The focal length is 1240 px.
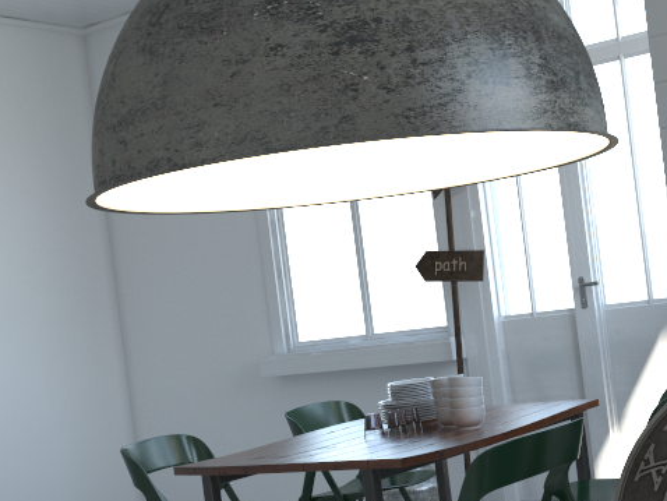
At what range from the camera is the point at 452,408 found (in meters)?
4.84

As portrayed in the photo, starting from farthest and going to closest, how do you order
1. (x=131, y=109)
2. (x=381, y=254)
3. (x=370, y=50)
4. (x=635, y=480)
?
(x=381, y=254)
(x=635, y=480)
(x=131, y=109)
(x=370, y=50)

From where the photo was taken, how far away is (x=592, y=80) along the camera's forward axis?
51.5 inches

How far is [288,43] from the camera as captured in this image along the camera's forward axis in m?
1.16

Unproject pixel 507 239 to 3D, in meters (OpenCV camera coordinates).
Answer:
(1.00, -0.06, 7.08)

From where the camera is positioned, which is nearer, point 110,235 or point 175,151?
point 175,151

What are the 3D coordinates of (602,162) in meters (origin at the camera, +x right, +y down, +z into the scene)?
(1.47, -0.48, 6.70)

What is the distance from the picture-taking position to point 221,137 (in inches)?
46.1

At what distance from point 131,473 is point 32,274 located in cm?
367

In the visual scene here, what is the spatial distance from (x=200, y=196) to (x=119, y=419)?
749cm

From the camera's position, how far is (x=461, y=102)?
3.80ft

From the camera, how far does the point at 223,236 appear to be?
329 inches

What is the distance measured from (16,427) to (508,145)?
23.3ft

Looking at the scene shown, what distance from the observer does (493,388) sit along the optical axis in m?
7.10

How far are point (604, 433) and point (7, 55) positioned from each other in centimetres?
473

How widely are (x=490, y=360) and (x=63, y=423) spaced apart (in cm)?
311

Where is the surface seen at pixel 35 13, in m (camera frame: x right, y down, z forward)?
(-1.97, -1.57, 8.57)

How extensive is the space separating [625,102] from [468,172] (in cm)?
515

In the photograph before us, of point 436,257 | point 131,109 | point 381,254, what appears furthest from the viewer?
point 381,254

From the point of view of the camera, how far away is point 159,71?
1.22 metres

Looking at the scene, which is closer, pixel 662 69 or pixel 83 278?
pixel 662 69

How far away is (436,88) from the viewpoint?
3.78ft

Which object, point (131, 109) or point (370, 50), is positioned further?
point (131, 109)
